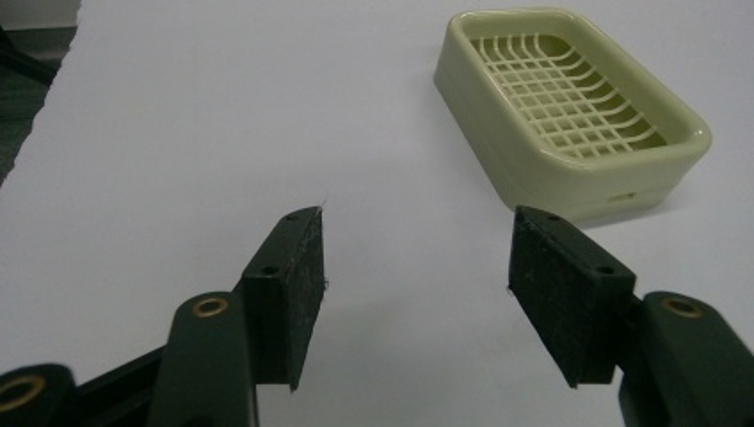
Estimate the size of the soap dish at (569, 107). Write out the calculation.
Actual span ≈ 13.1 cm
Edge pixels: (449, 24), (654, 206)
Span in pixels = sqrt((654 - 449)^2 + (206 - 24)^2) = 274 px
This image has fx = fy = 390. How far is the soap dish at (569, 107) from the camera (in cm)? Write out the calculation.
Depth = focal length * actual span / span in pixels = 390 * 13.1 / 274 = 18.6 cm
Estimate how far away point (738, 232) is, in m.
0.17
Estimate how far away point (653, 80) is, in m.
0.18
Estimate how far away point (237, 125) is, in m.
0.19
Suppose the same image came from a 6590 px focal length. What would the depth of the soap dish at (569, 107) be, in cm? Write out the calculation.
Depth = focal length * actual span / span in pixels = 6590 * 13.1 / 274 = 315.1 cm
